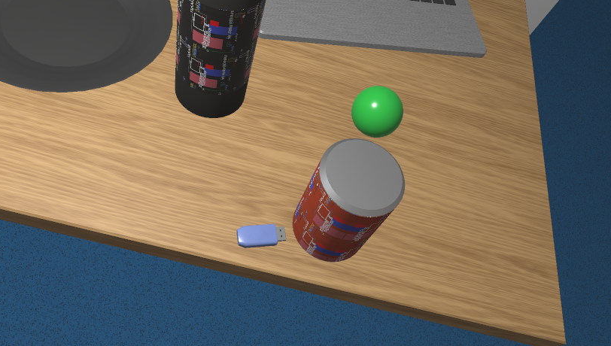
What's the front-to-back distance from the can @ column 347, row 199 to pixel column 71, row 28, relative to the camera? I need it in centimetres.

Pixel column 71, row 28 sits 15.2 cm further back.

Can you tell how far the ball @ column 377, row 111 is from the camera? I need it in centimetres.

The camera is 53.5 cm from the ball @ column 377, row 111.

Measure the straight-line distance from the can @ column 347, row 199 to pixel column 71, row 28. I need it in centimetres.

About 36.9 cm apart.

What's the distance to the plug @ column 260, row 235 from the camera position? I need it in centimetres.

It's roughly 47.7 cm from the lens.

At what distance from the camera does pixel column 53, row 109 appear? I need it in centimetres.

It's roughly 50.2 cm from the lens.

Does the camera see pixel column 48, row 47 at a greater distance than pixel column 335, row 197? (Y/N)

Y

